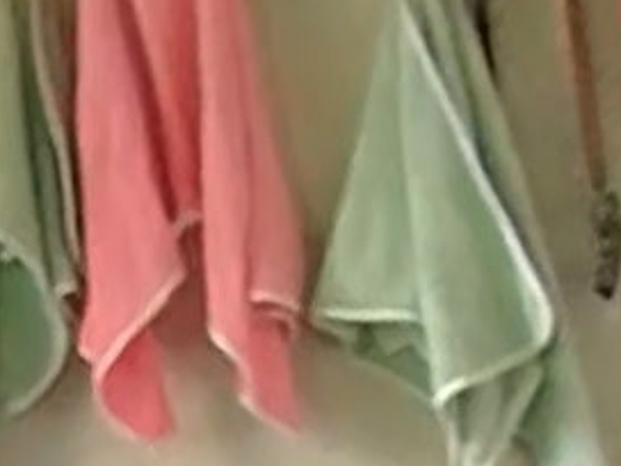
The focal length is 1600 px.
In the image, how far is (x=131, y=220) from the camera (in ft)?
3.67

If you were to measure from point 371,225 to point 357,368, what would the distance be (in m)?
0.10

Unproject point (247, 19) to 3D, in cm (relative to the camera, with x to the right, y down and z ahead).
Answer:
(-4.4, -14.9, 112.2)

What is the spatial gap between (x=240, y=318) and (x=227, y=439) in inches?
3.65

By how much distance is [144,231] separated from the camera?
111.5cm

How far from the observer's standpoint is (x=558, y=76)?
45.01 inches

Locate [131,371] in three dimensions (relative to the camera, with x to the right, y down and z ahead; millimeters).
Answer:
(-128, 99, 1136)

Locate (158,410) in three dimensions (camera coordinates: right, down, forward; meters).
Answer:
(-0.108, 0.126, 1.133)

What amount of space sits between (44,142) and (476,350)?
340mm

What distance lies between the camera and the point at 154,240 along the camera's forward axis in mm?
1113

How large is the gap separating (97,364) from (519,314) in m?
0.30

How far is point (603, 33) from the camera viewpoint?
41.59 inches

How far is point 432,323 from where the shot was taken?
42.40 inches

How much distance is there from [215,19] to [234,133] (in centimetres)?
8.3

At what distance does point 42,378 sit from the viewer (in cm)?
113.8

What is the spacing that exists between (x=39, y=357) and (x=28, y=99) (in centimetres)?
18.4

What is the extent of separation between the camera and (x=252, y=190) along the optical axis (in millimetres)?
1109

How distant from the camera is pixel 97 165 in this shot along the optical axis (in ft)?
3.74
